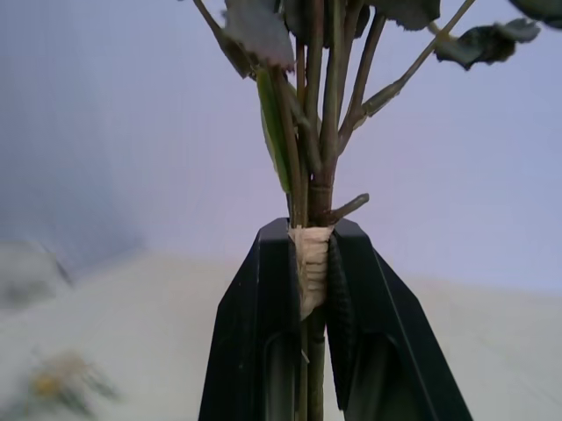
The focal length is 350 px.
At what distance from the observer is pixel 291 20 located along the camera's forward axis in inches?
3.05

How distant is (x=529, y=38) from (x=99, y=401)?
0.506 meters

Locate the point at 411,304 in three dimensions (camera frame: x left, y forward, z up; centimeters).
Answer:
(-2.6, 6.6, -1.8)

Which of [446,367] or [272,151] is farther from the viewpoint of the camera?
[272,151]

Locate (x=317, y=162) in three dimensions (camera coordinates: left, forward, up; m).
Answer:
(-0.010, 0.086, 0.012)

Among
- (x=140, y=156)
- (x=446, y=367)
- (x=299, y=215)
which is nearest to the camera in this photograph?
(x=446, y=367)

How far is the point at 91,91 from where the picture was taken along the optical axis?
84.8cm

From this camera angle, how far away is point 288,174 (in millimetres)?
87

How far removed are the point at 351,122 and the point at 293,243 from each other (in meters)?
0.030

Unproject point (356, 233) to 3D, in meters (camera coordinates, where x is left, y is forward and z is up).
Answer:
(-0.018, 0.080, -0.006)

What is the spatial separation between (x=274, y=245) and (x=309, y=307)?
18 mm

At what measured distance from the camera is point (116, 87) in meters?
0.814

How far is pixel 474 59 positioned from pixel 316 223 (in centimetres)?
5.4

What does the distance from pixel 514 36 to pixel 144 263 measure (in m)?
0.905

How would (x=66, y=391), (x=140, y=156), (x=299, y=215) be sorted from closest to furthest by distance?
1. (x=299, y=215)
2. (x=66, y=391)
3. (x=140, y=156)

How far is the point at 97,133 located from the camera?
0.884 meters

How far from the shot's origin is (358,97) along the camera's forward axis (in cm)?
7.7

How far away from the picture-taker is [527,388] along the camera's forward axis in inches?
14.11

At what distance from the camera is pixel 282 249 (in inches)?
2.96

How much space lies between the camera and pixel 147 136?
0.826 meters

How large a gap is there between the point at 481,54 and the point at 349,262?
0.190ft

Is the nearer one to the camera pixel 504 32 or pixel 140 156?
pixel 504 32
